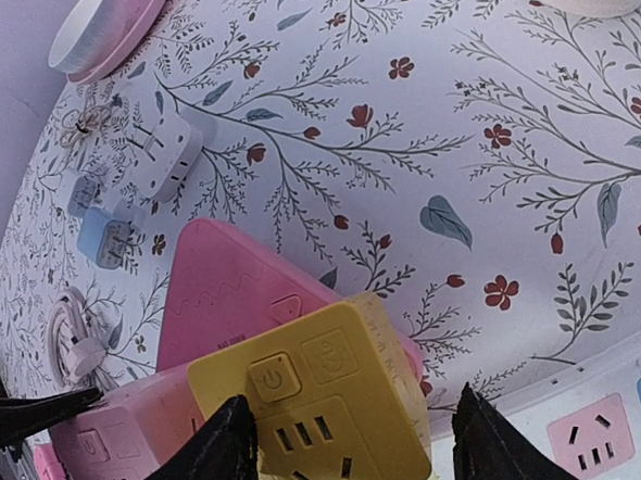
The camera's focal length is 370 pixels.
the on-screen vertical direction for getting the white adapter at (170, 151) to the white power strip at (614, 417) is down
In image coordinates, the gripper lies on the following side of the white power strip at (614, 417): left.
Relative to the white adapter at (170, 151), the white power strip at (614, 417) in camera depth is closer.
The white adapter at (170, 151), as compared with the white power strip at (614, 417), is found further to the left in the image.
